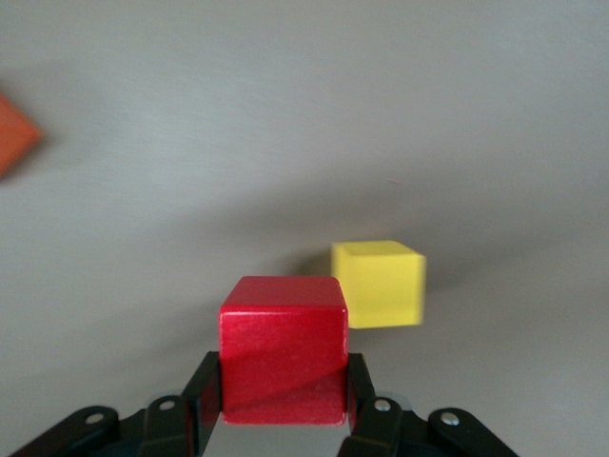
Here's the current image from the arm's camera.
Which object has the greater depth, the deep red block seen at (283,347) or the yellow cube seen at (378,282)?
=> Looks like the yellow cube.
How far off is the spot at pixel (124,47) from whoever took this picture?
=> The depth is 24.0cm.
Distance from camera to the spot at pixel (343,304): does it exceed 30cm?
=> no
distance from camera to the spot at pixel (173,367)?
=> Roughly 28.5cm from the viewpoint.
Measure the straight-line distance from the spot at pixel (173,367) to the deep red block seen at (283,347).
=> Close to 17.7cm.
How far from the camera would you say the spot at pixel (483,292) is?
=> Approximately 30.7cm.
